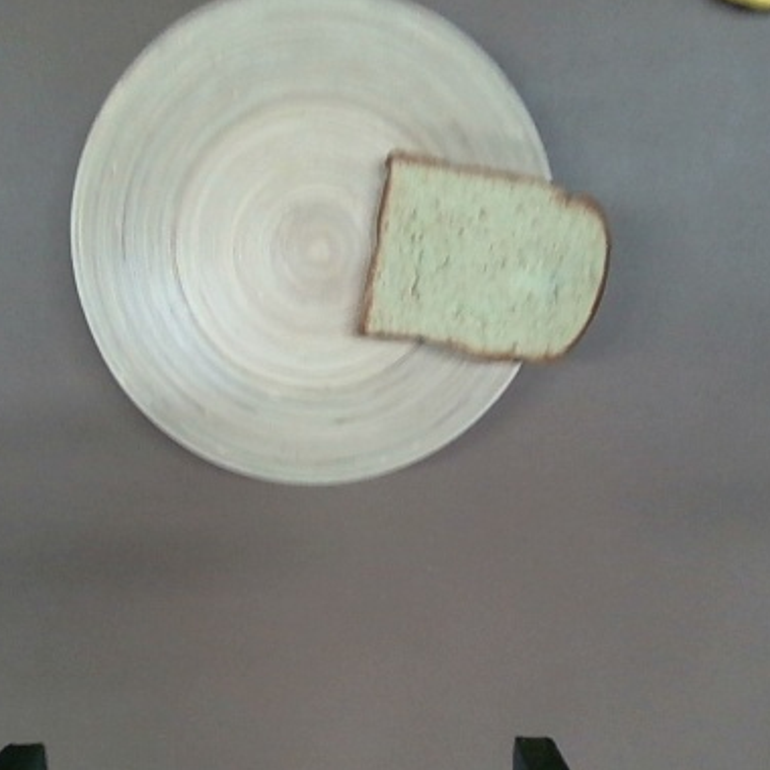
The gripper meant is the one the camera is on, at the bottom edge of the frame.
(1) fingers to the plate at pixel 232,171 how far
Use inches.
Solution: 16.6 inches
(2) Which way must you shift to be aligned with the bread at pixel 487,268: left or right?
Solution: right
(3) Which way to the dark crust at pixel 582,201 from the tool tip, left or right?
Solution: right
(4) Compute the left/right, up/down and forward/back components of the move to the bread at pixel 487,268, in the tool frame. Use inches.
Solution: 4.1 inches right, 5.9 inches up, 13.0 inches forward
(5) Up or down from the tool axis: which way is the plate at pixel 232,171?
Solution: up
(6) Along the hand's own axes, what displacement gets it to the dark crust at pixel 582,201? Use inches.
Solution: 6.1 inches right, 7.3 inches up, 12.3 inches forward
